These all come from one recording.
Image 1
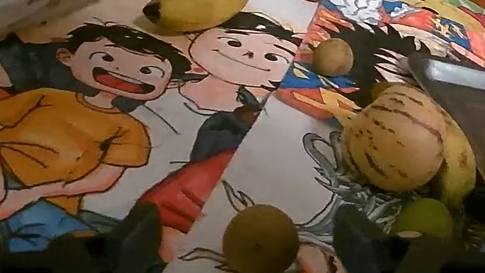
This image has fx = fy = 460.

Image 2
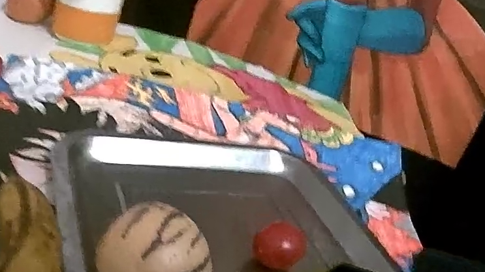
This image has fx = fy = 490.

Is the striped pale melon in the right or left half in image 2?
left
